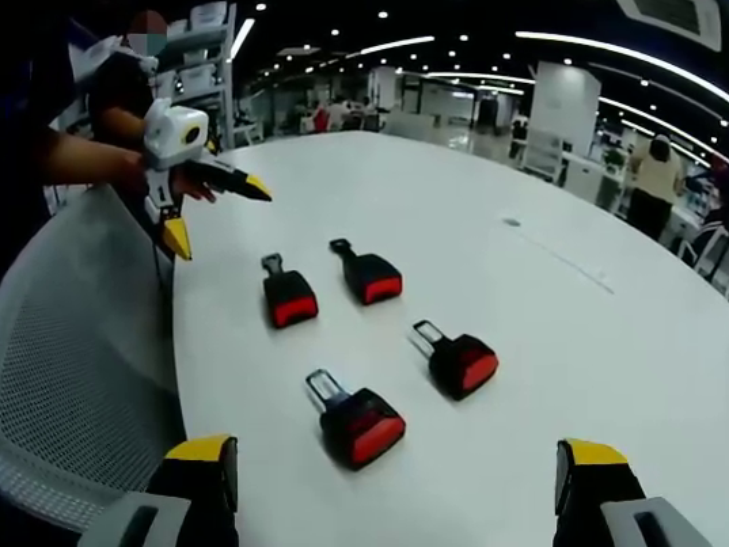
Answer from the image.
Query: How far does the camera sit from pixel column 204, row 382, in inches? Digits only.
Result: 9.3
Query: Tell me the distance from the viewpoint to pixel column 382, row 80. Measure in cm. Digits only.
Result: 579.9
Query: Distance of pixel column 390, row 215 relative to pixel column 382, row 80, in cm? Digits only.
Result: 695.0
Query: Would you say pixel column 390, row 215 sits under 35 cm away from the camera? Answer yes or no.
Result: No.
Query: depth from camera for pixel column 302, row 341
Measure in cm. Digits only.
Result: 28.3
